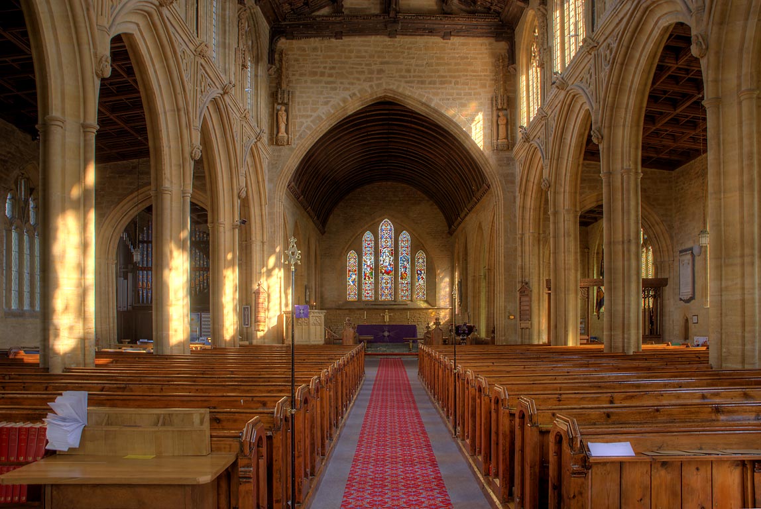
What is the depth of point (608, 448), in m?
3.314
